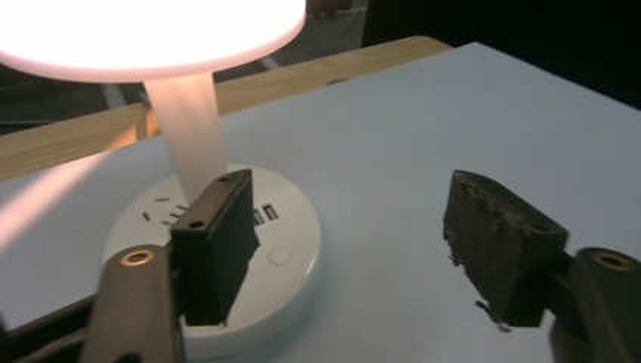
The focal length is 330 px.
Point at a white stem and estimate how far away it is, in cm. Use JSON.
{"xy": [180, 96], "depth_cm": 11.3}
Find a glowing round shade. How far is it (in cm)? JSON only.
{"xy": [85, 41], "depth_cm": 7.8}
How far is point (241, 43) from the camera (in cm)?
8.6
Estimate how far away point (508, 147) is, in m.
0.312
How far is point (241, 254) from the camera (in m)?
0.087
